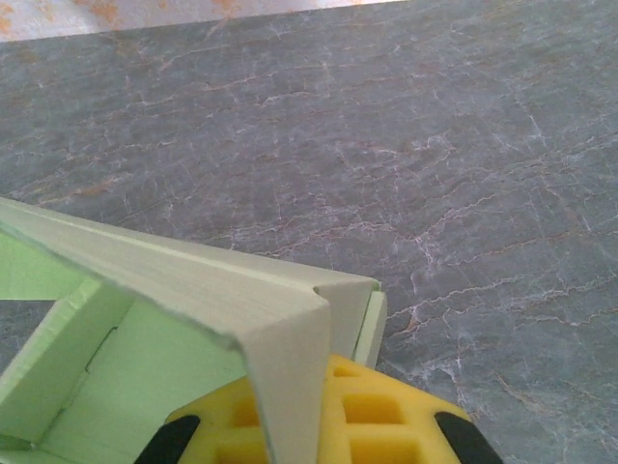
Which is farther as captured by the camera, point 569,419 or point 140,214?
point 140,214

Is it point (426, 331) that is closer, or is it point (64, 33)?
point (426, 331)

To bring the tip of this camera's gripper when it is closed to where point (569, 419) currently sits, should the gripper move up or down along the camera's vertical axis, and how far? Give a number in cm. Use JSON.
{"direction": "down", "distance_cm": 4.7}

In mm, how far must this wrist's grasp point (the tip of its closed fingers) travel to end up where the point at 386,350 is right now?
105

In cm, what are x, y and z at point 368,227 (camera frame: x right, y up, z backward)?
(3.4, 0.1, -23.2)

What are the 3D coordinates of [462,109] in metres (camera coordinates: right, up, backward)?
(0.112, 0.089, -0.281)

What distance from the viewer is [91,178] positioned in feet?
0.97

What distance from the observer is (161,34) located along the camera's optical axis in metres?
0.42

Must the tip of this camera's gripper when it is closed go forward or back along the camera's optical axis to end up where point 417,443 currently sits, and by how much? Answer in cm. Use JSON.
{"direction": "back", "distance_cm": 3.6}

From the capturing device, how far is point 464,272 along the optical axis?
0.21 meters

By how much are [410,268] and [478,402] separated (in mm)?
74

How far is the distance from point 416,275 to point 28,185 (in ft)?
1.01

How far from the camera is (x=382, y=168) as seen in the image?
25.8 centimetres

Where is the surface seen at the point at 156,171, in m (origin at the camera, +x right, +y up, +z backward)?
(-0.120, 0.044, -0.289)

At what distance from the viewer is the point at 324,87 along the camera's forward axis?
32.0 centimetres

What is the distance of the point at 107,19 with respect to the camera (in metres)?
0.43

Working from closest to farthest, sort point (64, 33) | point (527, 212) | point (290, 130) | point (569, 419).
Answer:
1. point (569, 419)
2. point (527, 212)
3. point (290, 130)
4. point (64, 33)

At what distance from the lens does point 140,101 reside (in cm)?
35.0

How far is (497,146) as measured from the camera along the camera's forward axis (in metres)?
0.26

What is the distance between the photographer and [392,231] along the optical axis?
8.98 inches

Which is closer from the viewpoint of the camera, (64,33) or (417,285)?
(417,285)

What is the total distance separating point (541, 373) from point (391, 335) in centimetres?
6.9

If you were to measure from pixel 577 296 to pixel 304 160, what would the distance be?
7.23 inches

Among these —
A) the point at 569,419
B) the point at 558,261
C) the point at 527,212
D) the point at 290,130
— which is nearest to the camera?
the point at 569,419

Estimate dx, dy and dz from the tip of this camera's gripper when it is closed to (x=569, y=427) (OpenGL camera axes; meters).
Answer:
(0.109, -0.049, -0.066)

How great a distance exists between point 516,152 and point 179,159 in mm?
244

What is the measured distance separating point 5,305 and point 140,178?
0.12m
